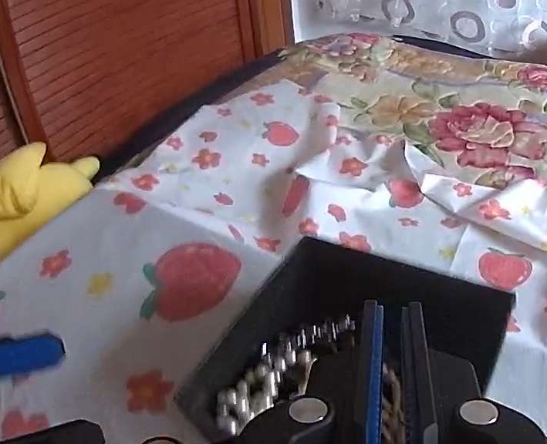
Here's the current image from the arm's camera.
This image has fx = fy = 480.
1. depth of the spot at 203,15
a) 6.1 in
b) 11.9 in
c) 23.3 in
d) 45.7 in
d)
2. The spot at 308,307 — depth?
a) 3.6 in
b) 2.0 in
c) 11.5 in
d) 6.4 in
c)
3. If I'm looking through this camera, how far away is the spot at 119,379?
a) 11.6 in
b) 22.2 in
a)
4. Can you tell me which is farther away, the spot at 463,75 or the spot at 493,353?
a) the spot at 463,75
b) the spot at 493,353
a)
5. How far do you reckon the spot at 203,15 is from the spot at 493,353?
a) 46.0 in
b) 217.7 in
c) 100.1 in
a)
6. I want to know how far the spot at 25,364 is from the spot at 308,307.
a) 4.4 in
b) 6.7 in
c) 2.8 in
b)
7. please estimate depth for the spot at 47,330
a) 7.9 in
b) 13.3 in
b)
